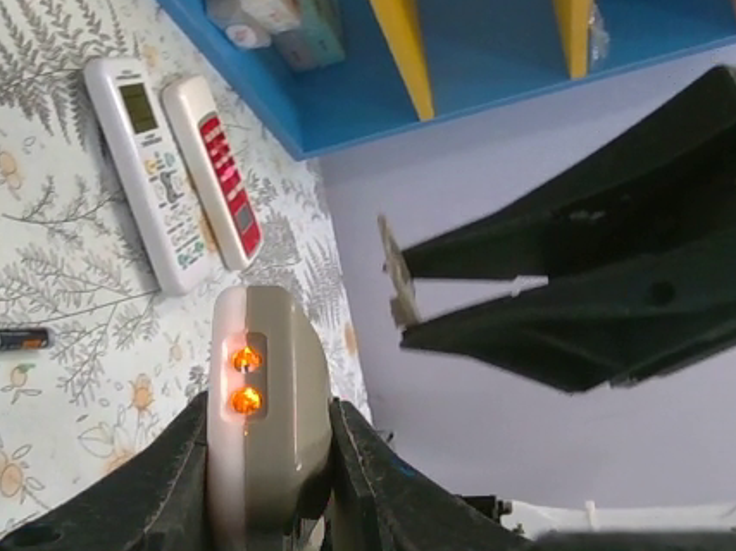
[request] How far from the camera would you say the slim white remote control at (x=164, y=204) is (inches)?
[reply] Looks like 14.7 in.
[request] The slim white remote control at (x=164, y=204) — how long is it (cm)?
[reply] close to 12.7 cm
